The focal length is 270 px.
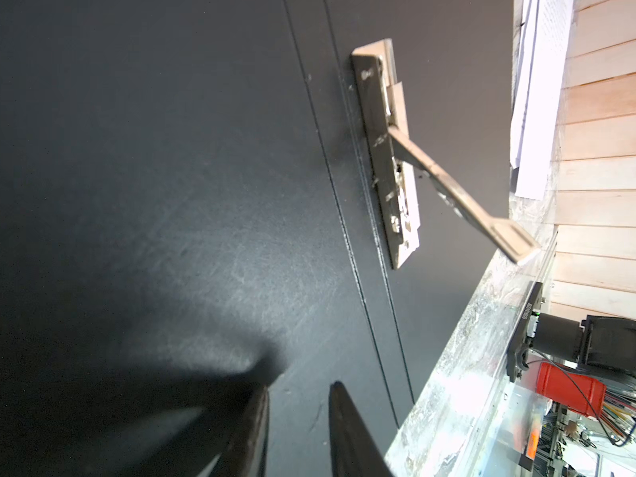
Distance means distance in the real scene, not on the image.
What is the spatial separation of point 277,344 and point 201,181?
0.060 m

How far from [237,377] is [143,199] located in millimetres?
60

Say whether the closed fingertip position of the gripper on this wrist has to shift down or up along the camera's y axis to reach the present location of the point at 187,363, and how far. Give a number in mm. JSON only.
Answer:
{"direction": "up", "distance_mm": 19}

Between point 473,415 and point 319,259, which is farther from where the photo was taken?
point 473,415

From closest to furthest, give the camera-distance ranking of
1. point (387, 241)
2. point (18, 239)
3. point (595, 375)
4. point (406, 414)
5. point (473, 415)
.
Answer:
point (18, 239)
point (387, 241)
point (406, 414)
point (473, 415)
point (595, 375)

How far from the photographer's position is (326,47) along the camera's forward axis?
9.8 cm

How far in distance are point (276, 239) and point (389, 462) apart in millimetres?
180

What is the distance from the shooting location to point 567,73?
19.26 inches

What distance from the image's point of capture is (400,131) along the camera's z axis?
11.6cm

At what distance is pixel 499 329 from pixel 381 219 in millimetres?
337

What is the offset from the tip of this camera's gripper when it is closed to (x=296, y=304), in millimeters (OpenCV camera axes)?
(-1, -30, 10)

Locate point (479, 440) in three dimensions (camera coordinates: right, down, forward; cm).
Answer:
(21.7, 25.5, 37.0)

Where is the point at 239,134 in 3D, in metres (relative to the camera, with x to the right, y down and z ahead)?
(-0.024, -0.028, 0.078)

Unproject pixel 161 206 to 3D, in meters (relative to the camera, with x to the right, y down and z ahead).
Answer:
(-0.040, -0.007, 0.065)

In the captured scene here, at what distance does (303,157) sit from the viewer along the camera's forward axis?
96mm

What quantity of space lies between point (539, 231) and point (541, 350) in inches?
7.37

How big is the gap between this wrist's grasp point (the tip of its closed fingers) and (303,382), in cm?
1.8

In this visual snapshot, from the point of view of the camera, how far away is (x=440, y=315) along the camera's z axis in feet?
0.680

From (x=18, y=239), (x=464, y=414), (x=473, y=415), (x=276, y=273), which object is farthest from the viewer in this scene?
(x=473, y=415)

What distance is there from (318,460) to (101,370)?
106 mm

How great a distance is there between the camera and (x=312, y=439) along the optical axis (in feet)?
0.386

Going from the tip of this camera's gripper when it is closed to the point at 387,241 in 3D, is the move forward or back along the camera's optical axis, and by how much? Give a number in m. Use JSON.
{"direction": "forward", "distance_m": 0.050}

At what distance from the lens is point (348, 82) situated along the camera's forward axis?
10.8 cm

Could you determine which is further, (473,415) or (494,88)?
(473,415)

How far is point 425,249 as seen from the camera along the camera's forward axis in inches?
6.94

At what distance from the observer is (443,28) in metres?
0.157

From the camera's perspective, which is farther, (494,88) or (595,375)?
(595,375)
